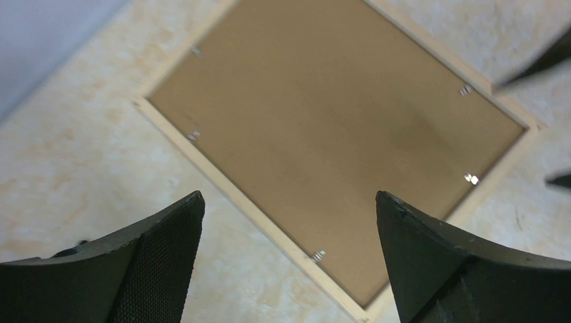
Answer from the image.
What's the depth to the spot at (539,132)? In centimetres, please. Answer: 37.0
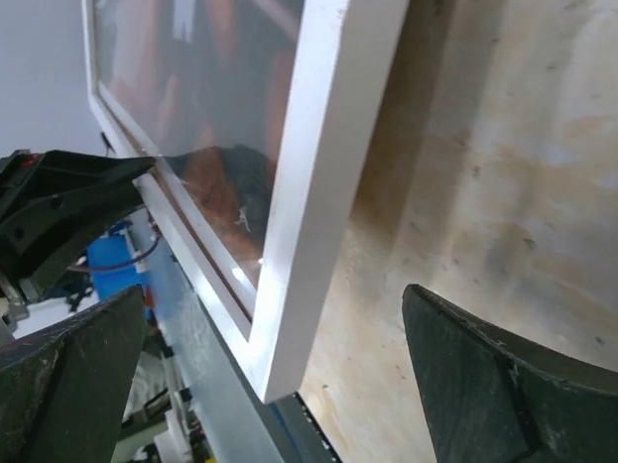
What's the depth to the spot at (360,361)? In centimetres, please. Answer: 25.4
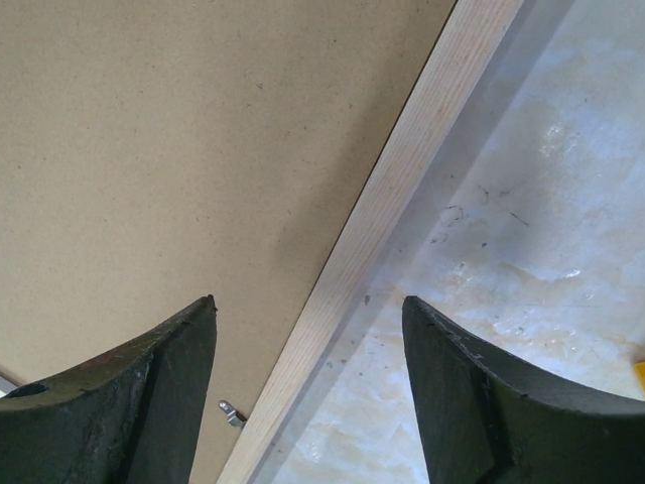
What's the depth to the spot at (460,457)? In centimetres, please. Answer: 9.1
